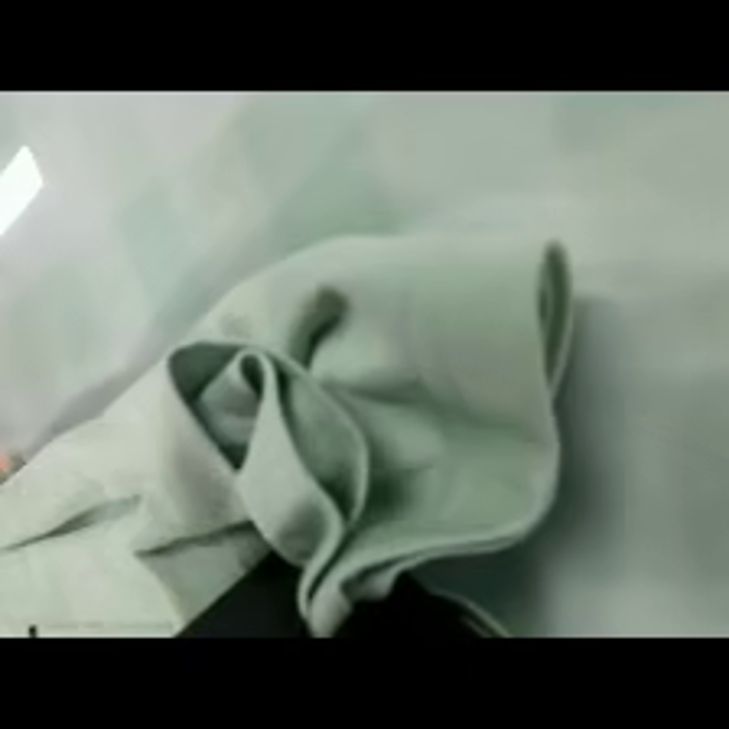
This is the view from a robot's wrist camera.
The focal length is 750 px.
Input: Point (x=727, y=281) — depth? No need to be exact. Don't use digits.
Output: Twelve centimetres.
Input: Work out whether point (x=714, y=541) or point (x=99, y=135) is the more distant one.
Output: Point (x=99, y=135).
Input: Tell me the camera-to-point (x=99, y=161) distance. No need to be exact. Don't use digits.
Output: Twenty-five centimetres.
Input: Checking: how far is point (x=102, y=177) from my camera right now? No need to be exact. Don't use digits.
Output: Twenty-five centimetres.
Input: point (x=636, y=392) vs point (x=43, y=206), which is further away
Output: Point (x=43, y=206).
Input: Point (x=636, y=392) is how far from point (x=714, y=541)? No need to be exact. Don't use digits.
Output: Three centimetres.
